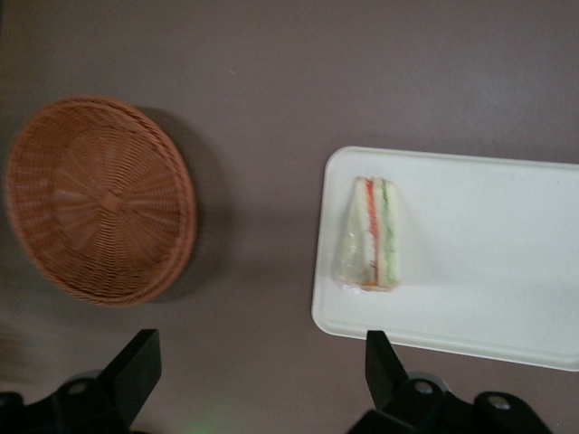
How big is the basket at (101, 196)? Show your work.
Actual span ≈ 28.8 cm
Opposite edges: (101, 97), (101, 304)
Span in pixels = 304 − 97 = 207 px
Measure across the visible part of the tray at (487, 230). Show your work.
Actual span ≈ 26.9 cm
Opposite edges: (444, 351), (460, 155)
Span in pixels = √((460 − 444)² + (351 − 155)²) = 197 px
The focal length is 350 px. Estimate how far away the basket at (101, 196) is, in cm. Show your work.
Depth = focal length × actual span / span in pixels = 350 × 28.8 / 207 = 48.7 cm
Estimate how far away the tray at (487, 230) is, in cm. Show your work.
Depth = focal length × actual span / span in pixels = 350 × 26.9 / 197 = 47.8 cm
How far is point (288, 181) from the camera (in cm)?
48.0
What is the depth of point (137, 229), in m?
0.519
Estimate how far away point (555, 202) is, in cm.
42.8
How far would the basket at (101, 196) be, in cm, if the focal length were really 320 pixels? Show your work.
Depth = focal length × actual span / span in pixels = 320 × 28.8 / 207 = 44.5 cm
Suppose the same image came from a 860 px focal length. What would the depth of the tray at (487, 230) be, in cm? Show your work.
Depth = focal length × actual span / span in pixels = 860 × 26.9 / 197 = 117.4 cm
